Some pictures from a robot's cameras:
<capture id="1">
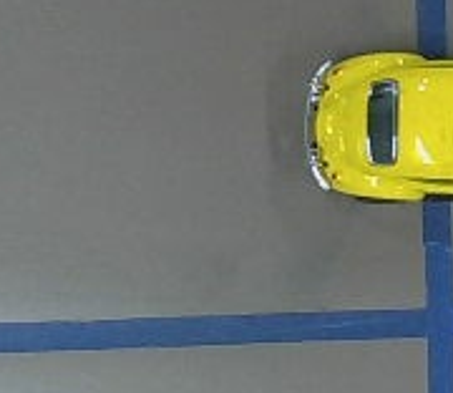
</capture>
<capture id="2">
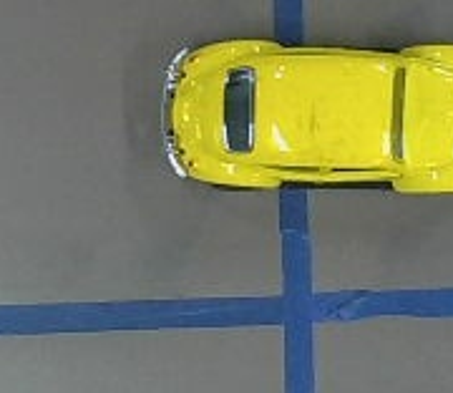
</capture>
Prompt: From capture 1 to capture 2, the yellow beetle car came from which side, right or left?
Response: Right.

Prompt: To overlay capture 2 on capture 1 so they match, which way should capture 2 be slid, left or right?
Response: Right.

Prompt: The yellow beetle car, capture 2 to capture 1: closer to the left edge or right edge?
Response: Right edge.

